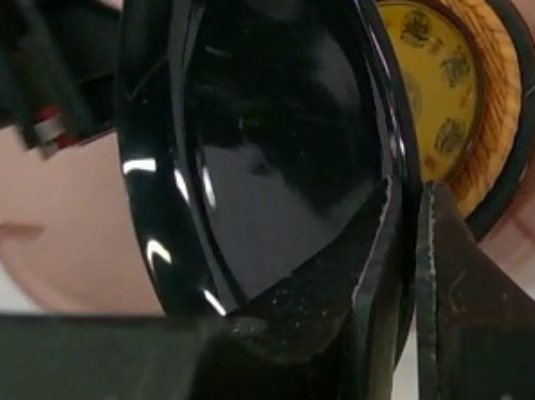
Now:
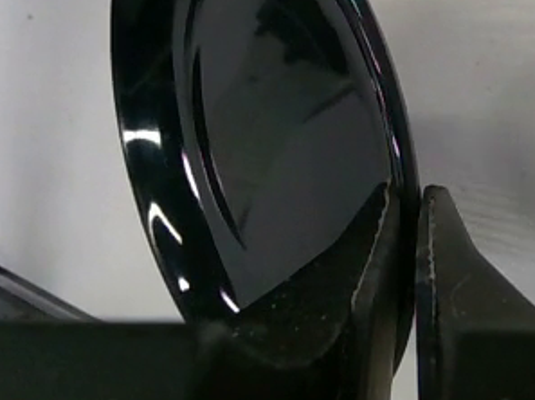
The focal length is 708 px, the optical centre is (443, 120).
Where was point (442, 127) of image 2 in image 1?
out of view
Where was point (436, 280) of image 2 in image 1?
on the gripper
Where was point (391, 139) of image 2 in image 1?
moved
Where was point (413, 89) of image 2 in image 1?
out of view
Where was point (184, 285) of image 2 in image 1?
moved
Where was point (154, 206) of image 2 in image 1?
moved
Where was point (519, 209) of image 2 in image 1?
out of view
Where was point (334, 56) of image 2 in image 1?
moved
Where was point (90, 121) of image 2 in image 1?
out of view
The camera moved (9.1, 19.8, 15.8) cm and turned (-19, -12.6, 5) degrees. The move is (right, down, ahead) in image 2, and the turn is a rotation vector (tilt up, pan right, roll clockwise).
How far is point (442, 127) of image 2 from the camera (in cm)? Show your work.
In image 1: out of view, so can't triangulate
Depth ≈ 28.2 cm
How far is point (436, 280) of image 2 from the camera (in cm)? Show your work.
In image 1: it moves with the camera, so can't triangulate
Depth ≈ 9.2 cm
